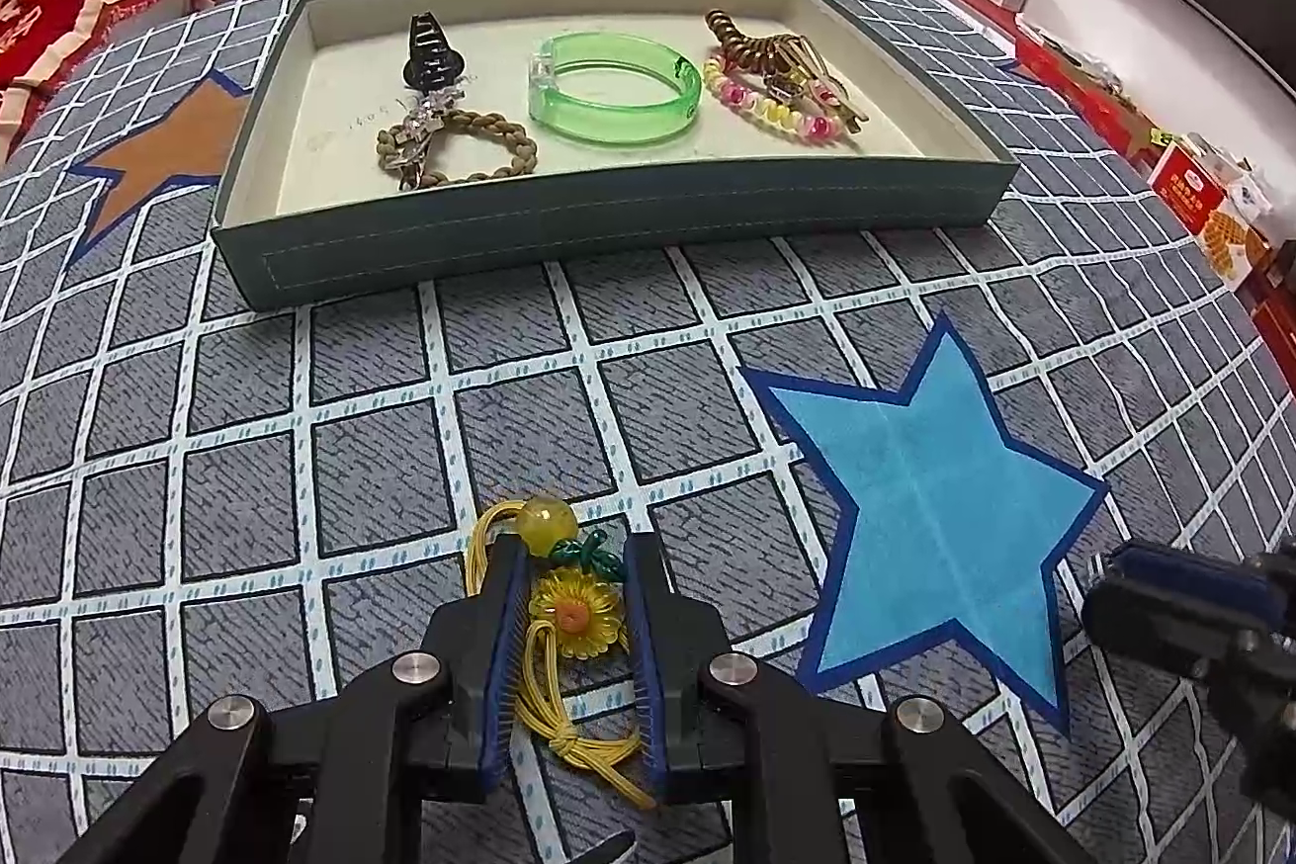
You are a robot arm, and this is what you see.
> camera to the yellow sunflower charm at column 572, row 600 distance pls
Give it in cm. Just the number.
12.0
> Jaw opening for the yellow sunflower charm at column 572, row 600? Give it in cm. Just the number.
1.5
